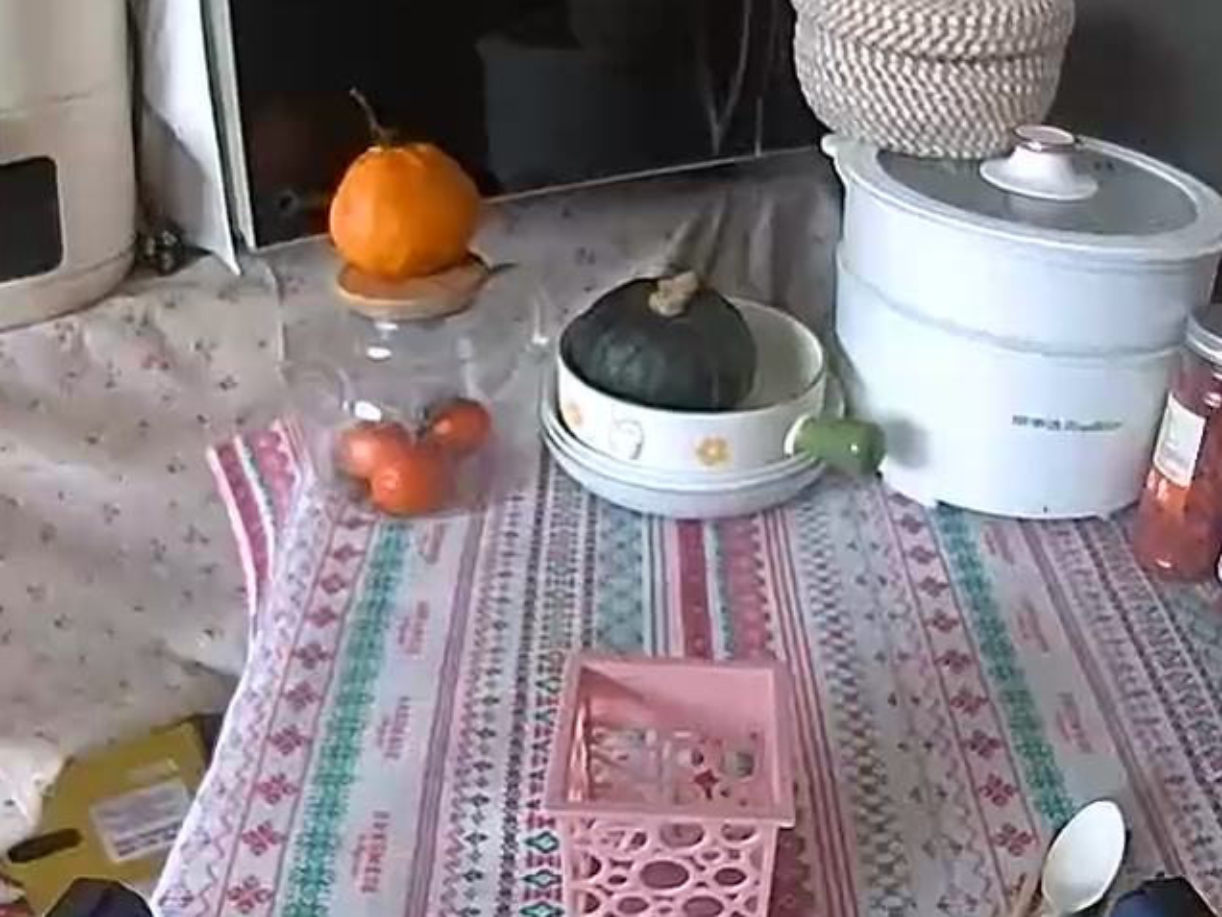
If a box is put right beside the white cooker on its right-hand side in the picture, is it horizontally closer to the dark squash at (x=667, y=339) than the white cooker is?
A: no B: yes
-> A: no
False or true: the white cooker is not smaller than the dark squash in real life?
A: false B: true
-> B: true
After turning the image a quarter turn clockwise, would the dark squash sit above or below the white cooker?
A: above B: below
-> A: above
